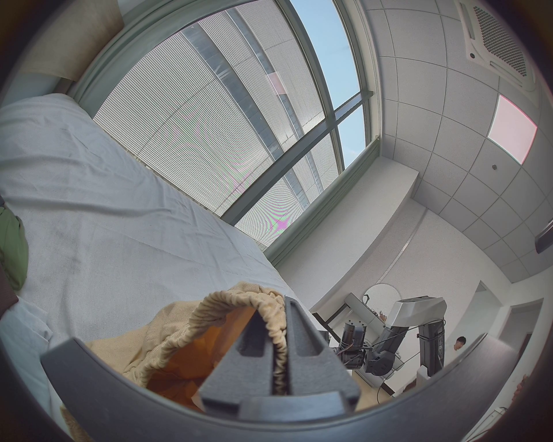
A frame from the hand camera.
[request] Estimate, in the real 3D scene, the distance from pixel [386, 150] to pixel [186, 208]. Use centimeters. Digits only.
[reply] 309.2
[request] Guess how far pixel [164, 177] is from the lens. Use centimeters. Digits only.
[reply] 91.9
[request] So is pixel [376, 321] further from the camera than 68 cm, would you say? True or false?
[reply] true
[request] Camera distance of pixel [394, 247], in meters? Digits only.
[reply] 2.232
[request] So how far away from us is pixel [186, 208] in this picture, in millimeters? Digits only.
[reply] 800
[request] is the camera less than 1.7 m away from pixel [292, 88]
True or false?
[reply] true
